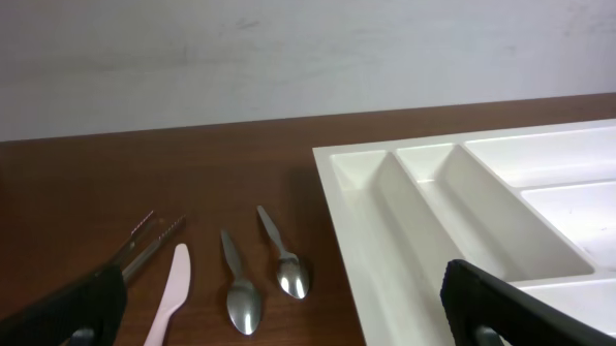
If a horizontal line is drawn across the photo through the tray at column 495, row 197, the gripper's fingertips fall below it.
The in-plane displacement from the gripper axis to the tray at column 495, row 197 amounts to 21 cm right and 11 cm down.
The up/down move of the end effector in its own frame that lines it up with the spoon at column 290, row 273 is 15 cm down.
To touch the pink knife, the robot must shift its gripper 10 cm left, 17 cm down and 15 cm forward.
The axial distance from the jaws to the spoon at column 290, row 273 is 15 cm.
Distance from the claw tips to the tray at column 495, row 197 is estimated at 32 cm.
